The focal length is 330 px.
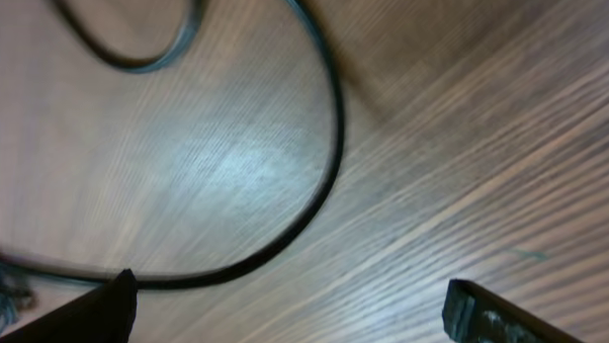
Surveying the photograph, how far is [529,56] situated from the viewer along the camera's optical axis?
10.9 centimetres

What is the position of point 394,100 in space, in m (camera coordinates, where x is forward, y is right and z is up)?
(0.130, 0.035, 0.028)

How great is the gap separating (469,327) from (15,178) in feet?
1.12

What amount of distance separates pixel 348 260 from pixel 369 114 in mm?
81

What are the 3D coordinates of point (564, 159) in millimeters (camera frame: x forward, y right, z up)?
(118, 93, 4)

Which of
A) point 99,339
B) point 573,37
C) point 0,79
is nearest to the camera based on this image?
point 99,339

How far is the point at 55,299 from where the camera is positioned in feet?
1.16

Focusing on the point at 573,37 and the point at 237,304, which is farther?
the point at 237,304

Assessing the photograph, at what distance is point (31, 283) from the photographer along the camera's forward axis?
14.08 inches

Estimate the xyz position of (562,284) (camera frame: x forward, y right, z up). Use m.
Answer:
(0.139, 0.109, -0.048)

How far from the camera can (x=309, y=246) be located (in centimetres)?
18.1

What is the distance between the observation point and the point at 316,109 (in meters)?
0.14

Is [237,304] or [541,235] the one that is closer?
[541,235]

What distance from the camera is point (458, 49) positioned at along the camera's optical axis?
0.12 meters

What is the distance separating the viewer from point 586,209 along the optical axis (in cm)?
12.3

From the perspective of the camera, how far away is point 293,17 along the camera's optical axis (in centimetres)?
13.0

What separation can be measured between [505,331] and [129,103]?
0.639 ft

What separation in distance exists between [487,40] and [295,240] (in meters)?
0.13

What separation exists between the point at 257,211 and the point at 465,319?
0.391 feet

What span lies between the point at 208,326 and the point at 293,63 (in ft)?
0.72

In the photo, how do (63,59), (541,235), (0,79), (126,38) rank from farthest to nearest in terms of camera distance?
1. (0,79)
2. (63,59)
3. (126,38)
4. (541,235)

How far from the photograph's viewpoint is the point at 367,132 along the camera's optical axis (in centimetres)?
14.0

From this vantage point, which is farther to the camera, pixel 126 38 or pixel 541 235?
pixel 126 38
